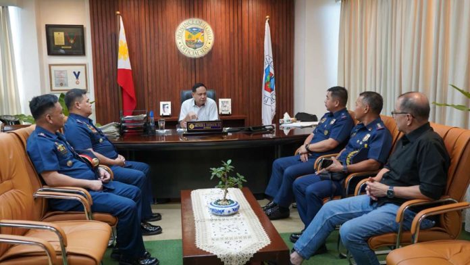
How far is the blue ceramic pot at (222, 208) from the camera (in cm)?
226.2
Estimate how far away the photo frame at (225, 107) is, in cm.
595.3
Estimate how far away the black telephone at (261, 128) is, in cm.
403.1
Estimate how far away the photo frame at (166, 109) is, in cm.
580.1
